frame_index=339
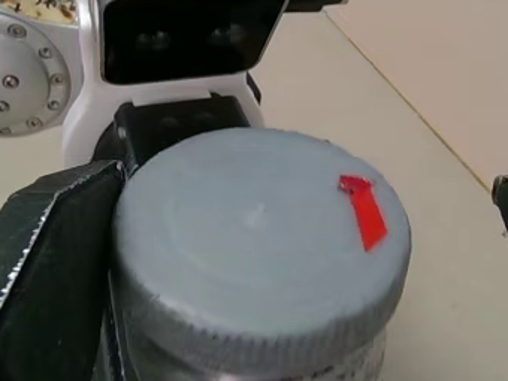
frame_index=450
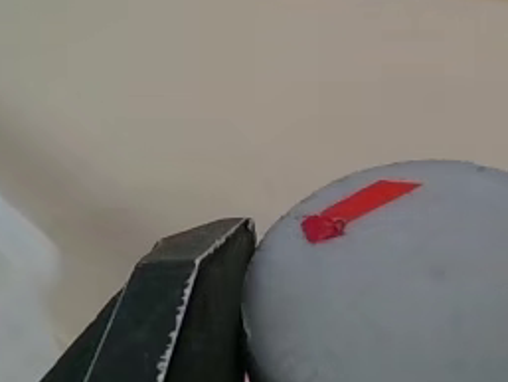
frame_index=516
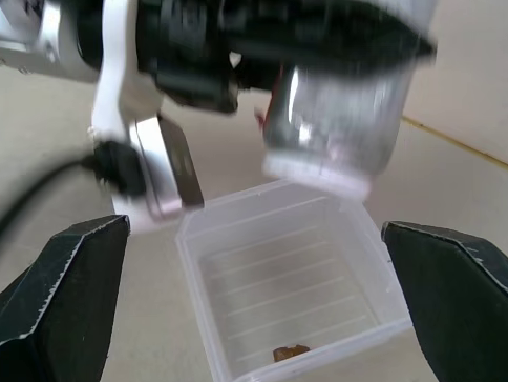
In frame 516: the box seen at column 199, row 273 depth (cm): 25.9
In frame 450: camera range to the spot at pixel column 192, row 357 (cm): 7.4
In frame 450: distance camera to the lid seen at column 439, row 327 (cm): 8.1
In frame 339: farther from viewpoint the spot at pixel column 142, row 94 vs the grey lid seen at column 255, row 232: spot at pixel column 142, row 94
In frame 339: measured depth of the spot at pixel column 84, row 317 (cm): 8.1
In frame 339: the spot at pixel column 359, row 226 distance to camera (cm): 9.1
